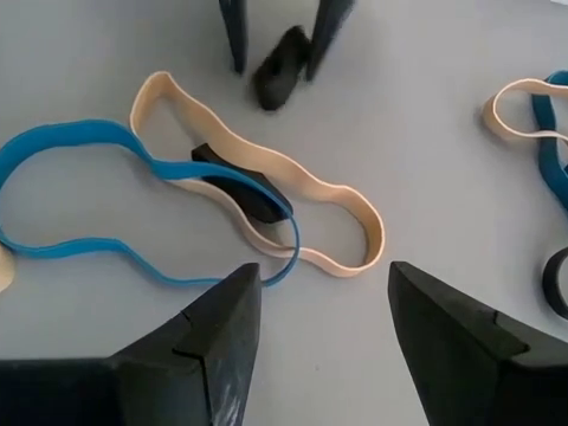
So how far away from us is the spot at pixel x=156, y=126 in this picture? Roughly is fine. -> 21cm
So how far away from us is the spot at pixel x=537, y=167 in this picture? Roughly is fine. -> 26cm
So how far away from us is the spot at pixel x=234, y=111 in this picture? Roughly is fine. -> 22cm
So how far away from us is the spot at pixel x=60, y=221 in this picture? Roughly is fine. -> 18cm
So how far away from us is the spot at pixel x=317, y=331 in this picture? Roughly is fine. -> 19cm
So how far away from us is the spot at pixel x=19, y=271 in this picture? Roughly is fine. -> 17cm
